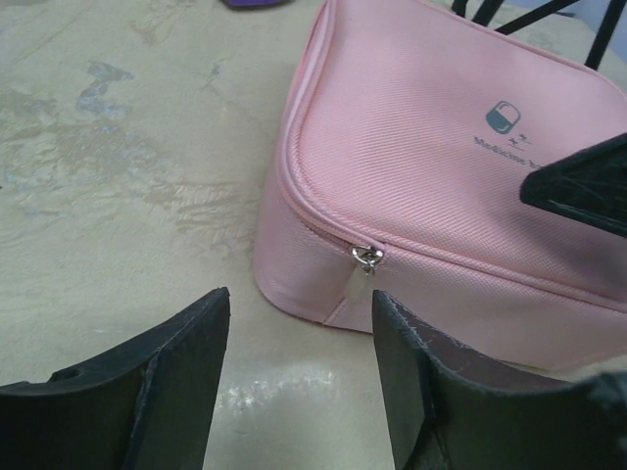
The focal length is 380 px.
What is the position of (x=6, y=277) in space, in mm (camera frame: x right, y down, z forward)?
(-159, 20, 192)

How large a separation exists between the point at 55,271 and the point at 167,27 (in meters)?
0.245

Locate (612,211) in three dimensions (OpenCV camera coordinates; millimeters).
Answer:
(112, -10, 145)

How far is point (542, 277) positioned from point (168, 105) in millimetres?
270

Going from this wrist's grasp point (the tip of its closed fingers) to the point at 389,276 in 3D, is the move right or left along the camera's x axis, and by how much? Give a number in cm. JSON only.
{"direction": "right", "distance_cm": 3.9}

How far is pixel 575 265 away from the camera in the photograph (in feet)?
0.564

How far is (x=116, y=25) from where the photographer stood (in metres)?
0.317

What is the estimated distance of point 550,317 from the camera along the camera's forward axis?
18.2cm

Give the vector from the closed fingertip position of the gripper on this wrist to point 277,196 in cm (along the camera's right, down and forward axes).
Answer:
(-1.0, -4.3, 2.1)

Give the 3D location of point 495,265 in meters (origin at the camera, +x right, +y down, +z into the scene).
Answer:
(0.075, 0.012, 0.162)

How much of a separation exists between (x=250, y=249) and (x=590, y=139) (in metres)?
0.232

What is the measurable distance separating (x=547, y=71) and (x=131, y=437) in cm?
33.7

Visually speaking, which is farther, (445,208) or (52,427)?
(445,208)

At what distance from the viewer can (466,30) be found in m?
0.276

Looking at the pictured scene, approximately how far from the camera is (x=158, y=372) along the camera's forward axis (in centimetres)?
8.5

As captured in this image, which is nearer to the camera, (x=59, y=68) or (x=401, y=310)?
(x=401, y=310)

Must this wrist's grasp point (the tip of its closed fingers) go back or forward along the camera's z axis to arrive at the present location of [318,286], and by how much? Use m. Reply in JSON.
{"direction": "forward", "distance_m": 0.041}

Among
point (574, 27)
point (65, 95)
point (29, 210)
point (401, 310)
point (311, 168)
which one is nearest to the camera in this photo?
point (401, 310)

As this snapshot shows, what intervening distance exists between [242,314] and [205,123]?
0.502 feet

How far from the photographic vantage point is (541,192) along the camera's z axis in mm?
159

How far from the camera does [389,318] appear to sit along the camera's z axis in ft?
0.387

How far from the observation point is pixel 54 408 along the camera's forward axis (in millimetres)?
51

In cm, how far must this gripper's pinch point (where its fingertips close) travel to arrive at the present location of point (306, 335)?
7.9

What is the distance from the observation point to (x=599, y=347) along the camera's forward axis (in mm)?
202

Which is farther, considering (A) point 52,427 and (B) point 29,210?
(B) point 29,210

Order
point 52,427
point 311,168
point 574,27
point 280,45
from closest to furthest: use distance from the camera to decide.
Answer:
1. point 52,427
2. point 311,168
3. point 280,45
4. point 574,27

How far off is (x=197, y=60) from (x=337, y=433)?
304 mm
